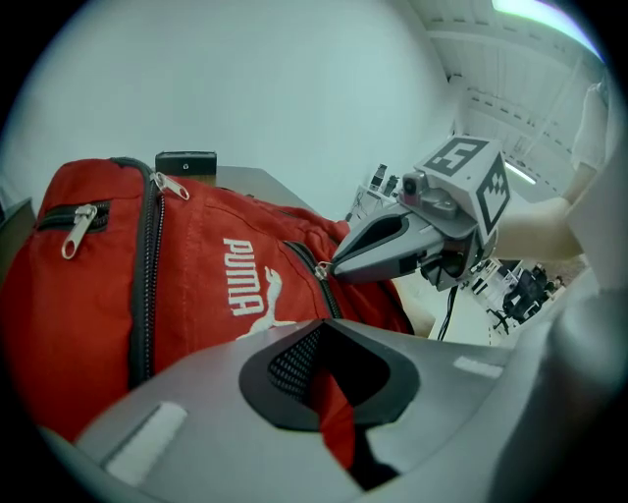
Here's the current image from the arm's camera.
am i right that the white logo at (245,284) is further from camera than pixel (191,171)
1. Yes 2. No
2. No
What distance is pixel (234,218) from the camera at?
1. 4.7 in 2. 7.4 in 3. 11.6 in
1. 4.7 in
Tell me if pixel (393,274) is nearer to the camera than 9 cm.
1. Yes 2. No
2. No
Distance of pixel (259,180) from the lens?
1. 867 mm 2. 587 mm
2. 587 mm
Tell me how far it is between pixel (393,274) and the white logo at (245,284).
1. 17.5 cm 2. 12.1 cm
2. 12.1 cm
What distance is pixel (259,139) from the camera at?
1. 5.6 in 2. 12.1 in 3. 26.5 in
3. 26.5 in
